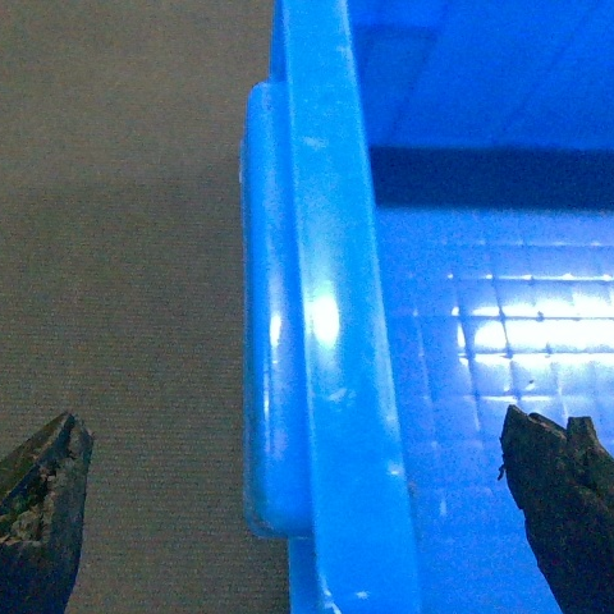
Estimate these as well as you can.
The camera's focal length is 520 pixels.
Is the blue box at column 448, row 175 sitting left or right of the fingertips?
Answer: right
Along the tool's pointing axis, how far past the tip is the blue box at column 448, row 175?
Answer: 8.8 in
